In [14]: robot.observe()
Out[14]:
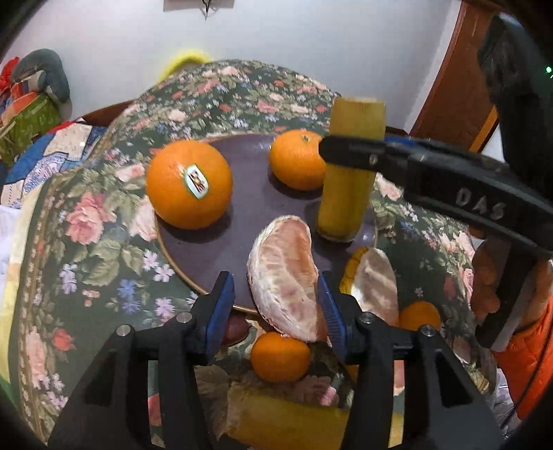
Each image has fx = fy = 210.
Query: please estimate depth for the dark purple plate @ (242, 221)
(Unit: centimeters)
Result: 17.6
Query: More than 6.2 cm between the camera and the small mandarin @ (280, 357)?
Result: yes
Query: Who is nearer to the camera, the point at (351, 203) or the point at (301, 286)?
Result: point at (301, 286)
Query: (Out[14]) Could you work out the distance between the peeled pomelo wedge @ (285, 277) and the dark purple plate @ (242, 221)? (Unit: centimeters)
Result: 8.5
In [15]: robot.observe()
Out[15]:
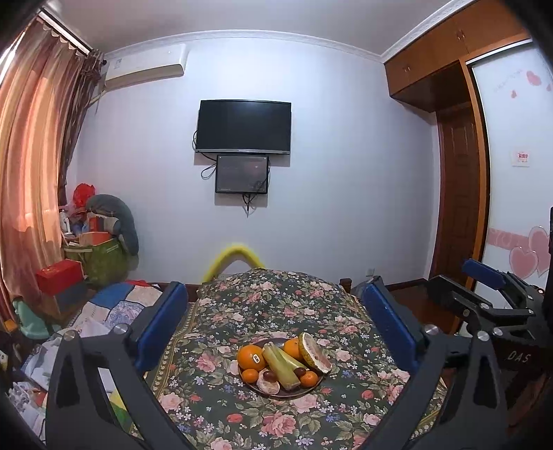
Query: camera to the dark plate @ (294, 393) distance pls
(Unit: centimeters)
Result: 33.1
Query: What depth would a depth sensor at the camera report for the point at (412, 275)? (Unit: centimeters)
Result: 207.0
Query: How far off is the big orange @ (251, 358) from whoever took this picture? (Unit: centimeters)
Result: 38.3
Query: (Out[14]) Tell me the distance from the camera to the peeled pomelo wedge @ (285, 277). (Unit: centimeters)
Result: 10.2
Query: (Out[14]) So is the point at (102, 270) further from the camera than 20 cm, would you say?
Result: no
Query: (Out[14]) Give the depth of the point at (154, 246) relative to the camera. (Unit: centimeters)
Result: 14.5
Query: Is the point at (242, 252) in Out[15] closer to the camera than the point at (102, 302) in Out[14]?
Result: no
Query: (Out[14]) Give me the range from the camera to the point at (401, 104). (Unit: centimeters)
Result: 162.1
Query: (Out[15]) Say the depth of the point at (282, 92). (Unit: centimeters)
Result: 156.7
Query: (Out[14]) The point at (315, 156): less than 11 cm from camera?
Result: no
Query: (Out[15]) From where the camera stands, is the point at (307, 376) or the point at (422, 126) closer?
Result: point at (307, 376)
